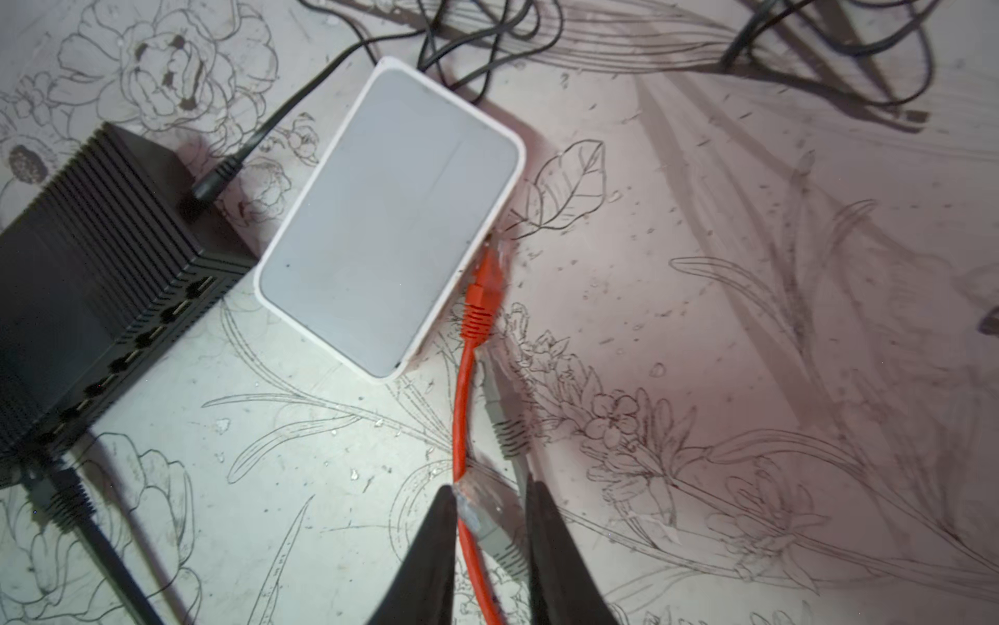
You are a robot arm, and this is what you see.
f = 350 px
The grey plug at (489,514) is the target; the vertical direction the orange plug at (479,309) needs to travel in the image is down.
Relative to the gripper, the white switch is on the left.
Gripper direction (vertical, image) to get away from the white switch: down.
